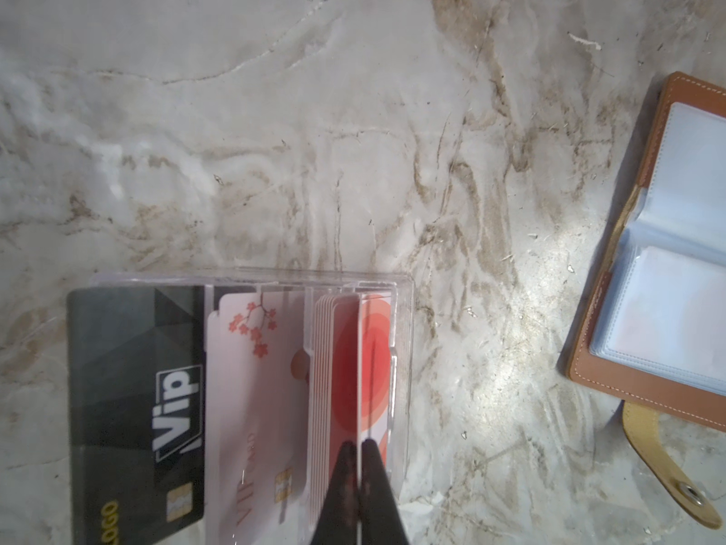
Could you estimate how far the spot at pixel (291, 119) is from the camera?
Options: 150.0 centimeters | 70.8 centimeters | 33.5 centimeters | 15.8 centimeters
15.8 centimeters
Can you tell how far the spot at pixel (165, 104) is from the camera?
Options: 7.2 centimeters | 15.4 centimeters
15.4 centimeters
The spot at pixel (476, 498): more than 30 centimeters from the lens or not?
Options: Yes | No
No
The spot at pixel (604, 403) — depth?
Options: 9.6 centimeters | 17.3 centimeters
17.3 centimeters
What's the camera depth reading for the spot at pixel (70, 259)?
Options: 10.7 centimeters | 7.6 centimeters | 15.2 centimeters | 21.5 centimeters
15.2 centimeters
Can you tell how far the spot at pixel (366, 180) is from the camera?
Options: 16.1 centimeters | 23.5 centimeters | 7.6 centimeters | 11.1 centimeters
16.1 centimeters
